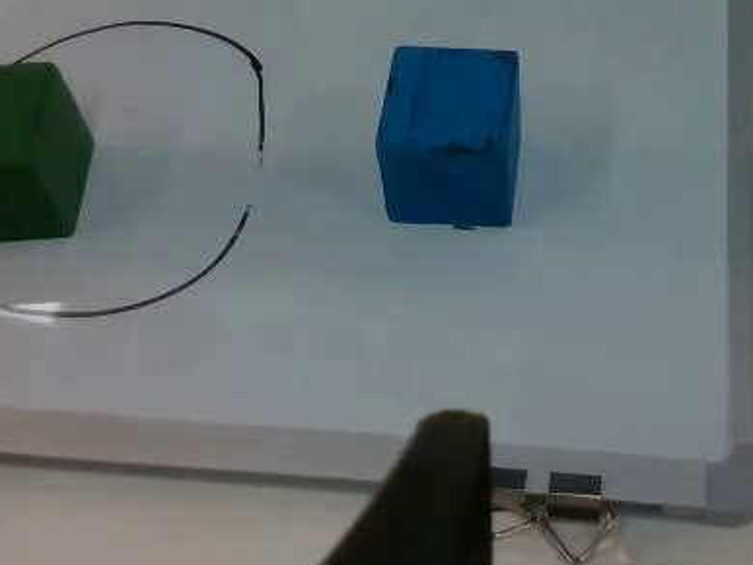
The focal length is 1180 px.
Prompt: After trading the spots of the blue cube @ (450, 123) and the green cube @ (4, 133), which way would the green cube @ (4, 133) have moved in the picture, right or left?
Response: right

Prompt: If the green cube @ (4, 133) is struck on the side facing away from the blue cube @ (450, 123), which way does it get knocked from the camera's view, left or right?
Response: right

